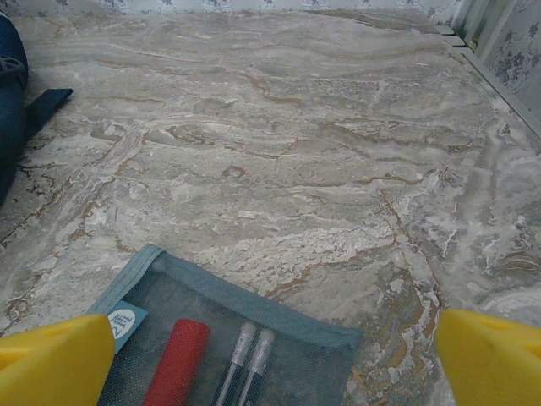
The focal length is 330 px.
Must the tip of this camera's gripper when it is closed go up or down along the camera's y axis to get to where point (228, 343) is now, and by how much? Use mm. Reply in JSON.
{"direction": "down", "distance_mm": 30}

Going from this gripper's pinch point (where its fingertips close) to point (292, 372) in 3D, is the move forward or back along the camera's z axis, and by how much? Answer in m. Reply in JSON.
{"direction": "forward", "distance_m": 0.051}

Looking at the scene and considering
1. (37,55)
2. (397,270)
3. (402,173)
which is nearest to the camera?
(397,270)

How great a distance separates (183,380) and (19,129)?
7.98 inches

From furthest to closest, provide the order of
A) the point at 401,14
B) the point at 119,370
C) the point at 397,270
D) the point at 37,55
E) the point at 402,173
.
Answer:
the point at 401,14 → the point at 37,55 → the point at 402,173 → the point at 397,270 → the point at 119,370

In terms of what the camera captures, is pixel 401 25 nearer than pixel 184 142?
No

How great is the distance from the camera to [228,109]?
26.8 cm

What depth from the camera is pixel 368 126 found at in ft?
0.846

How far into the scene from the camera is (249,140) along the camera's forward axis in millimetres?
244

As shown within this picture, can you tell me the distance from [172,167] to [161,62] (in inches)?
5.84

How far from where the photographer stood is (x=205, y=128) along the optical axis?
252 millimetres

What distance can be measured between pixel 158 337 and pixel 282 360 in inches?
2.31

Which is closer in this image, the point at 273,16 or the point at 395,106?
the point at 395,106

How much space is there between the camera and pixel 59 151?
0.233m

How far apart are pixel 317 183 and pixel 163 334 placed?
127 millimetres

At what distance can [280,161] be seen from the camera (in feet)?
0.758

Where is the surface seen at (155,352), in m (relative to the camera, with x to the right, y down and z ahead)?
(-0.053, 0.068, 0.149)

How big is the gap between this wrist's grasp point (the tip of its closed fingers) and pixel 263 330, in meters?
0.067

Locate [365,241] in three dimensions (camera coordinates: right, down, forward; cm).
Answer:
(5.4, 2.2, 19.0)

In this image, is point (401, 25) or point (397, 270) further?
point (401, 25)

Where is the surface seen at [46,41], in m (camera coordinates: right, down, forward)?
(-0.234, -0.166, 0.337)

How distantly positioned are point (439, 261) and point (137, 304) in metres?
0.162

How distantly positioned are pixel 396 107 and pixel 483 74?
0.116 metres

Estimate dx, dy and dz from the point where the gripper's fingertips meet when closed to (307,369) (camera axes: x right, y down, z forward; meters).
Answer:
(0.014, 0.038, 0.051)

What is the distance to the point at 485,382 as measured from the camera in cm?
7.5

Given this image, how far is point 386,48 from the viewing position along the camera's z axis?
34.4cm

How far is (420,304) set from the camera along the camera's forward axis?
0.546 ft
